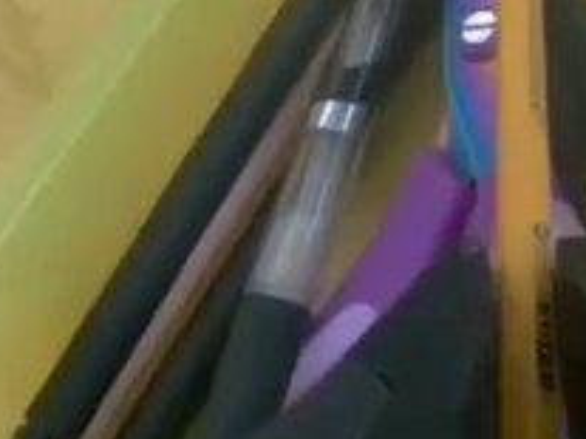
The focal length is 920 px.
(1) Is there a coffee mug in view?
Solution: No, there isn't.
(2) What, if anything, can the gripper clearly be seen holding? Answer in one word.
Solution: Nothing
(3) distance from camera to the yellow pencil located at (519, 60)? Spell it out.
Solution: Twelve centimetres.
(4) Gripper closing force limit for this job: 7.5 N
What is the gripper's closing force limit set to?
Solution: 7.5 N
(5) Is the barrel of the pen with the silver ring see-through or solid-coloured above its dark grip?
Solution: See-through
